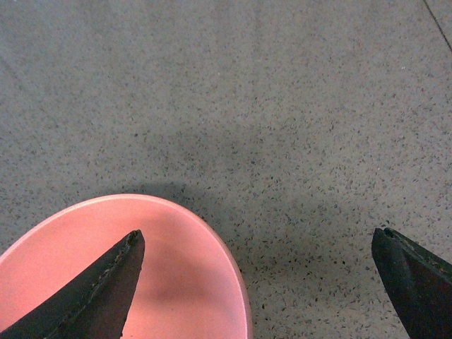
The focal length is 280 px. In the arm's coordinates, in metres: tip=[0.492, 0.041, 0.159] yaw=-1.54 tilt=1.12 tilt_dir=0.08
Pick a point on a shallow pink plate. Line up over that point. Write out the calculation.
Shallow pink plate: pixel (191, 294)
Where the gripper would land: (250, 290)
Offset right in the picture ≈ -0.037 m
Offset up in the picture ≈ -0.004 m
Picture right, in the arm's axes = (cos(yaw), sin(yaw)) = (cos(-1.54), sin(-1.54)) = (0.031, -1.000)
Picture up, in the arm's axes = (-sin(yaw), cos(yaw)) = (1.000, 0.031)
Move = offset right · picture right + offset up · picture up = -0.037 · (0.031, -1.000) + (-0.004) · (1.000, 0.031) = (-0.005, 0.037) m
Target = tip + move = (0.492, 0.041) + (-0.005, 0.037) = (0.487, 0.078) m
Length of the move = √((-0.005)² + 0.037²) = 0.037 m
Lined up to begin with (within 0.02 m)? 0.037 ≥ 0.02, so no
